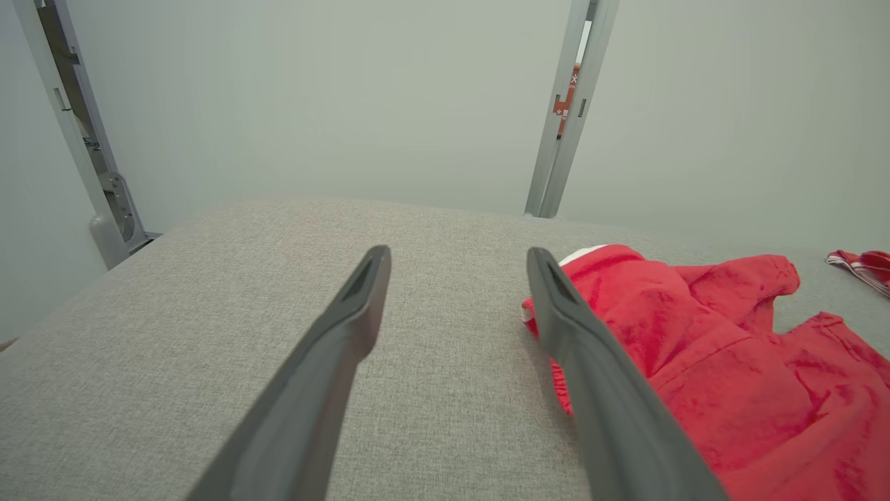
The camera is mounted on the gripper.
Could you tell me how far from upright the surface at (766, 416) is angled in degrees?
About 38 degrees

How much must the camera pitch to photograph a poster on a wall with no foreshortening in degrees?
About 33 degrees

